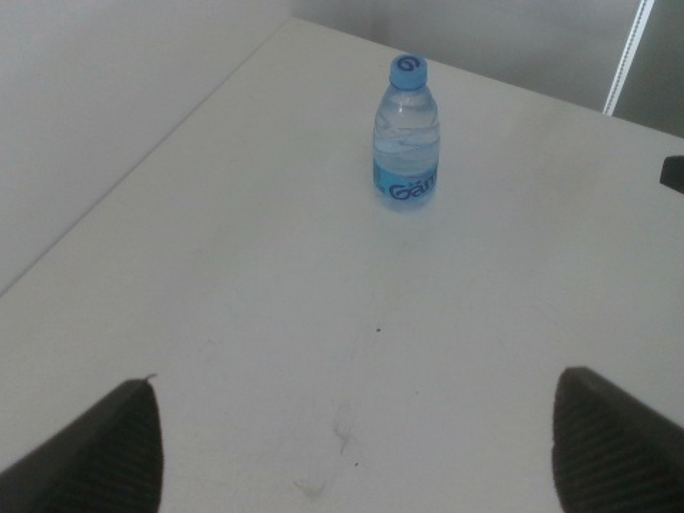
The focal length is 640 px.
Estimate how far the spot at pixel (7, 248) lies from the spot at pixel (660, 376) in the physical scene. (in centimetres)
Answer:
60.2 centimetres
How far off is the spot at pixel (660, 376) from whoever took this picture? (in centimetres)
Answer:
54.7 centimetres
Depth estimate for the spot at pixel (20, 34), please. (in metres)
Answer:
0.545 metres
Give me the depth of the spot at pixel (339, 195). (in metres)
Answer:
0.691 metres
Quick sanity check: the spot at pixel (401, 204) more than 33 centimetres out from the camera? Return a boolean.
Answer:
true
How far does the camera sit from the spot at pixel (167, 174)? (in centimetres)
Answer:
73.0 centimetres
